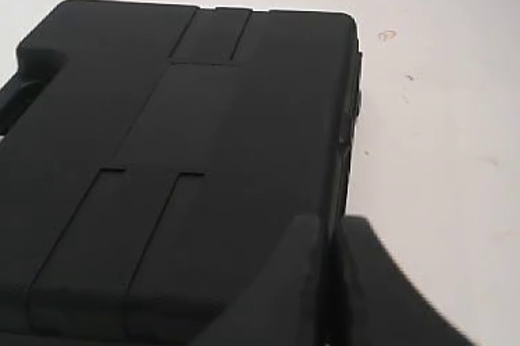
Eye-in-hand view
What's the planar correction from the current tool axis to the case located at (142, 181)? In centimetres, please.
Left 8.4 centimetres, then down 7.3 centimetres

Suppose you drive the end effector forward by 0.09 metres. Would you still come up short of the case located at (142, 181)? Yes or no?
Yes

